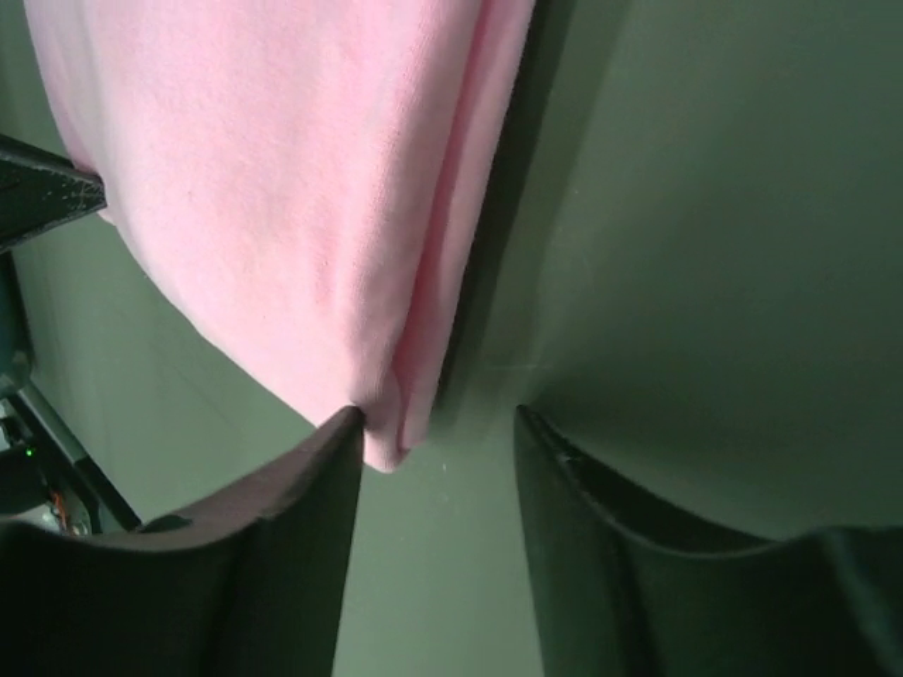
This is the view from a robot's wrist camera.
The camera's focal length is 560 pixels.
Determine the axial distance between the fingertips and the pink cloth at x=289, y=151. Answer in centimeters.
About 4.4 centimeters.

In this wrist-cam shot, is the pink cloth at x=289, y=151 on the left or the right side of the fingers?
Pretty sure it's left.

